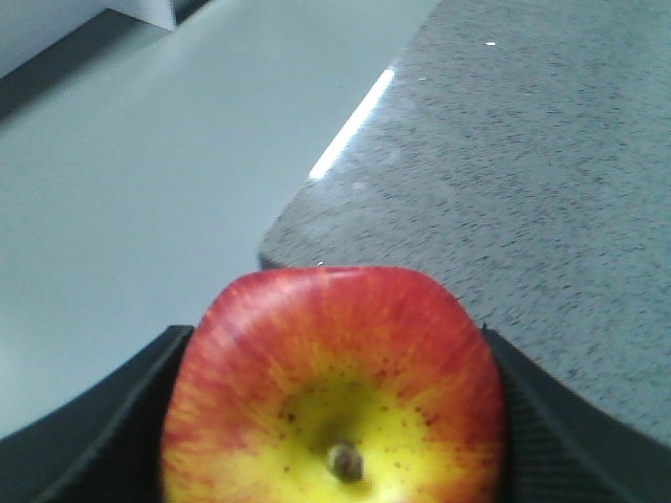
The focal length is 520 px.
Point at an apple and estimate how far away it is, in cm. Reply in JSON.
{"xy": [333, 347], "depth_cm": 9.2}
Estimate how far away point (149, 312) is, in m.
1.240
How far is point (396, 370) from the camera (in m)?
0.093
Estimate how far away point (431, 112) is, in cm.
45.6
